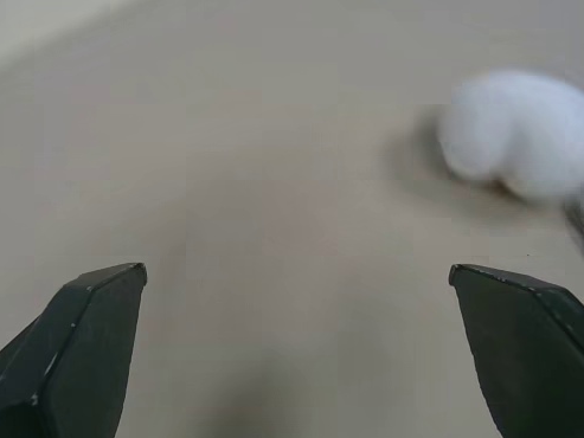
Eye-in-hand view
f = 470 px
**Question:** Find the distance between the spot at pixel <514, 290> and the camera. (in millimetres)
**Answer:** Depth: 82 millimetres.

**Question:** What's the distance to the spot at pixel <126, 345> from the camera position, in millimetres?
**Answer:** I'd estimate 87 millimetres.

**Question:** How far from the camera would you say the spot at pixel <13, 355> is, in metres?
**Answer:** That's 0.061 metres.

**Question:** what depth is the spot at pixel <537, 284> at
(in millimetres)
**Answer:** It's 82 millimetres away.

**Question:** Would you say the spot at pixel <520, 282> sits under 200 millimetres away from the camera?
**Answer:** Yep.

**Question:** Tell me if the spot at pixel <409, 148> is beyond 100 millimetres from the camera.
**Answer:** Yep.

